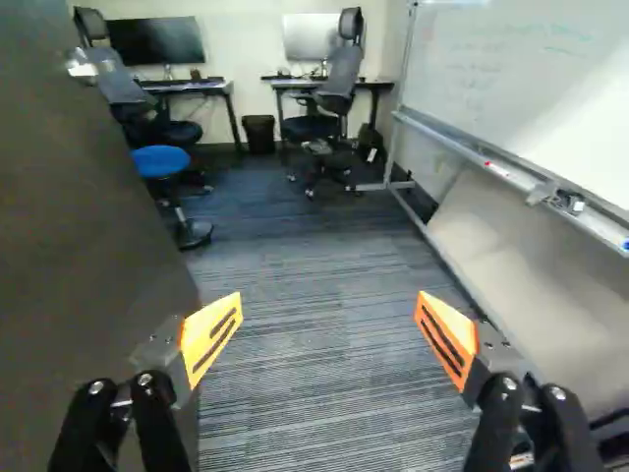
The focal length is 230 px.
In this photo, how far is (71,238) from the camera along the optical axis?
1.345 feet

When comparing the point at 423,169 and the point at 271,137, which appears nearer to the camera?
the point at 423,169

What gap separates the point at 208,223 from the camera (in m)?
1.601

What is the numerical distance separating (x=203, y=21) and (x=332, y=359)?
3139 millimetres

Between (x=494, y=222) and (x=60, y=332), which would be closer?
(x=60, y=332)

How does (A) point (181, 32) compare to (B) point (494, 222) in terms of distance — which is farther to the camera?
(A) point (181, 32)

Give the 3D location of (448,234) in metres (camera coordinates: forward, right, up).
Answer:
(1.441, 0.781, 0.066)

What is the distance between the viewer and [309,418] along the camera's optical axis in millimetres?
833

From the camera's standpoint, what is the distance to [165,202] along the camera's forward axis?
73.35 inches

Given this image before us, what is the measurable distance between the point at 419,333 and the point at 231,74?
9.930ft

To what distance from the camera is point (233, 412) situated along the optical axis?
0.839 m

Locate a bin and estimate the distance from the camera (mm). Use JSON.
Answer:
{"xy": [260, 133], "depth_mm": 2713}

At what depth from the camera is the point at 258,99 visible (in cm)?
268.7

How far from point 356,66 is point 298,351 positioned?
1.893 meters

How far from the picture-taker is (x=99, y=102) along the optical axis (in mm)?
615

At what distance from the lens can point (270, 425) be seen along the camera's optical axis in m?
0.814

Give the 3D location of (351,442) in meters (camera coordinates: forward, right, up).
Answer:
(0.786, 0.098, -0.671)

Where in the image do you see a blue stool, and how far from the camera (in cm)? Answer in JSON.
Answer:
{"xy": [162, 162], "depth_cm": 117.1}

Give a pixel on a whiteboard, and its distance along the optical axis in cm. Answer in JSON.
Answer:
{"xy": [532, 88], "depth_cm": 75.1}

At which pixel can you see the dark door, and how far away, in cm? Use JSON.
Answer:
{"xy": [85, 247], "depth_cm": 44.2}

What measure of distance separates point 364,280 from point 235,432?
0.877 m

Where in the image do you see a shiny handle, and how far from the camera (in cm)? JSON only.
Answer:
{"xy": [81, 67], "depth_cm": 52.9}
